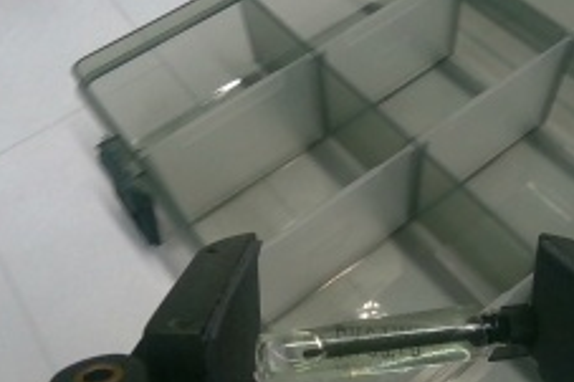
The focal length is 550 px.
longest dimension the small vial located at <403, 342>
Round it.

Somewhere around 4 cm.

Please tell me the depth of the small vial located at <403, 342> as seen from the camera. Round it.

Depth: 9 cm.

